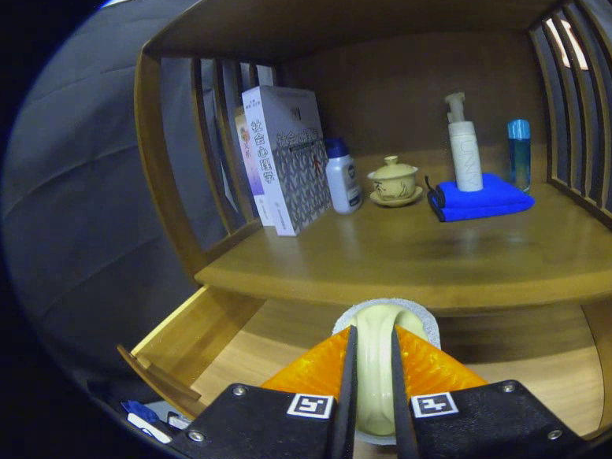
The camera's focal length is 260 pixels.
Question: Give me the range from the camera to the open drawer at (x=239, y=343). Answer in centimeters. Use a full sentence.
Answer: Looking through the camera, the open drawer at (x=239, y=343) is about 33.2 centimeters away.

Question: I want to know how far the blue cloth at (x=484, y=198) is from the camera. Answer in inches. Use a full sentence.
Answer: The blue cloth at (x=484, y=198) appears at a camera distance of 10.8 inches.

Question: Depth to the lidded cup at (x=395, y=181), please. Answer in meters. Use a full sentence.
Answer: From the lens, the lidded cup at (x=395, y=181) is about 0.350 meters away.

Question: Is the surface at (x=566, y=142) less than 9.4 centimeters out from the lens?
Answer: No

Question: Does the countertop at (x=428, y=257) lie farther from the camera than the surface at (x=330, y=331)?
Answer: No

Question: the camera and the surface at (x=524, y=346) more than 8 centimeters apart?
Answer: Yes

